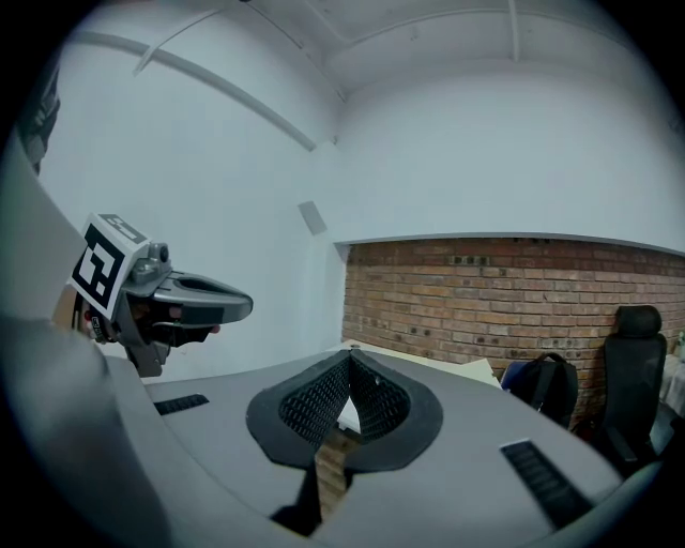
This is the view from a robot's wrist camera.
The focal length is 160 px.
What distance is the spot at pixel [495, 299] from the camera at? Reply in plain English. Looks like 64.1 cm.
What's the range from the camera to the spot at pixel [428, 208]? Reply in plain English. Roughly 73.8 cm from the viewpoint.
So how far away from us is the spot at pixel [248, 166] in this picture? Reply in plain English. About 72.2 cm.
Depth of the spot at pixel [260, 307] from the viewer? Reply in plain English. The spot at pixel [260, 307] sits about 82.6 cm away.
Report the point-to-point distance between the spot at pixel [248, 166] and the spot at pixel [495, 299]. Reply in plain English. Roughly 148.7 cm.
